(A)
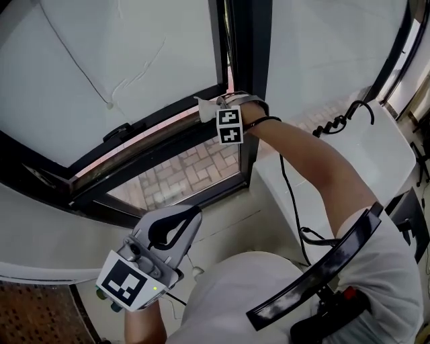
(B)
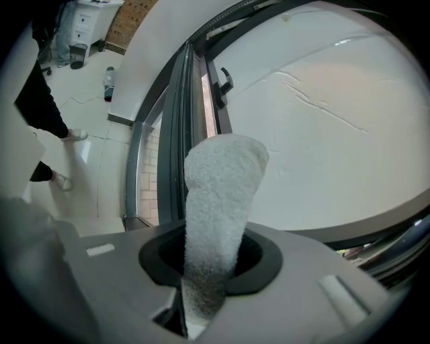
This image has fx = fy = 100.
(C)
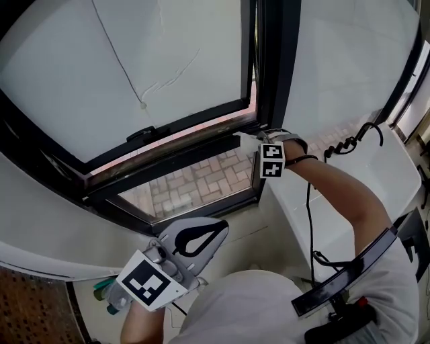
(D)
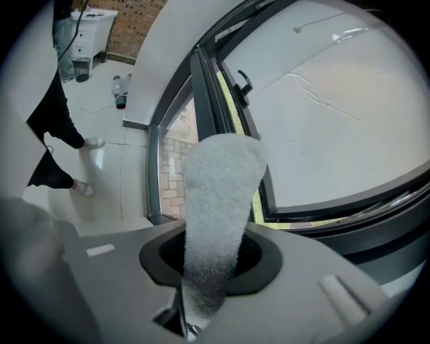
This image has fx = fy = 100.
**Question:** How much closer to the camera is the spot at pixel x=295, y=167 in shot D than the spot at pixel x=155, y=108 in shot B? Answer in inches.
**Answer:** 18.9

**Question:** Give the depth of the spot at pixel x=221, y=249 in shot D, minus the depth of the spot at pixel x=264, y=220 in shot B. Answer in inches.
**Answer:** -4.9

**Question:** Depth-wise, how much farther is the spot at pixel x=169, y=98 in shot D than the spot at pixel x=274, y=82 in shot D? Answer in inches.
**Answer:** 17.1

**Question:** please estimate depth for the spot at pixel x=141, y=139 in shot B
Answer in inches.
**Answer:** 31.2

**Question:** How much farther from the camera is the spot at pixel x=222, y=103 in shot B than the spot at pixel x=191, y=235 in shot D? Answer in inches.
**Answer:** 7.3

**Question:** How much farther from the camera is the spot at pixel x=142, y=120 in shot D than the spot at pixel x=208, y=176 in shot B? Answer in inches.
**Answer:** 27.8

